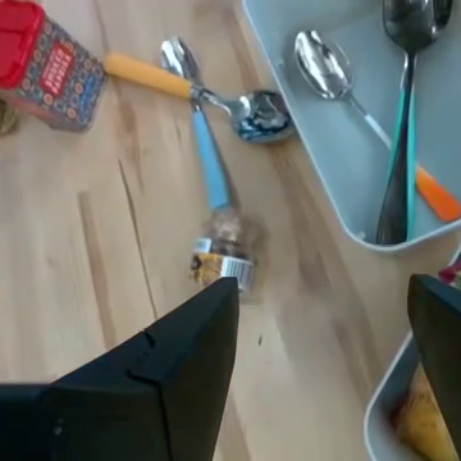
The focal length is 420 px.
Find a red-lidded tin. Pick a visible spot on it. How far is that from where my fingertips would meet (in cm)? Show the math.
Where the fingertips would meet: pixel (333, 298), depth ≈ 10.9 cm
Red-lidded tin: pixel (31, 64), depth ≈ 29.1 cm
Forward = object depth − fingertip depth = 29.1 − 10.9 = 18.2 cm
Right of the fingertips ≈ -19.5 cm
Down from the fingertips ≈ -13.3 cm
Total distance = √(forward² + right² + down²) = √(18.2² + (-19.5)² + (-13.3)²) = 29.8 cm
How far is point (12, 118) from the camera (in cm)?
36.6
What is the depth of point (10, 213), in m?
0.354
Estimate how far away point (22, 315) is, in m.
0.330
